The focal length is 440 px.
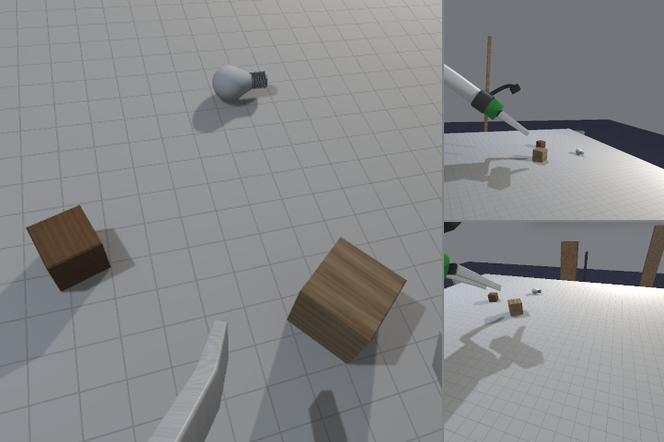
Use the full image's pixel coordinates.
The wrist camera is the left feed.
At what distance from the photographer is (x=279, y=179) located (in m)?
0.28

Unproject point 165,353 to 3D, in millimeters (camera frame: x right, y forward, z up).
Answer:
(-27, 223, -65)

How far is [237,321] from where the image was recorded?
232 millimetres

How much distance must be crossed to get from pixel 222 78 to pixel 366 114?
110 mm

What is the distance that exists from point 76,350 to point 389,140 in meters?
0.24

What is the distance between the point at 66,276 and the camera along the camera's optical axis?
0.23m

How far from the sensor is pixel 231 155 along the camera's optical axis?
0.29 metres

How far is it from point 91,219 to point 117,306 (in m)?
0.06

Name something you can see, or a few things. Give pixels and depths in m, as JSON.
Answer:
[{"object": "bulb", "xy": [236, 82], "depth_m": 0.302}, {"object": "cube", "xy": [69, 247], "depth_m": 0.222}, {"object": "block", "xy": [345, 300], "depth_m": 0.199}]

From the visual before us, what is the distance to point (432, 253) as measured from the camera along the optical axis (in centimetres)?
25.9

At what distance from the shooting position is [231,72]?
302mm

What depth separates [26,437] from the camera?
0.20 meters

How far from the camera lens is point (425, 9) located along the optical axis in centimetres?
40.4

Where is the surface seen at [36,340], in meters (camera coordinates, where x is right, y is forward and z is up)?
(-0.088, 0.224, -0.057)
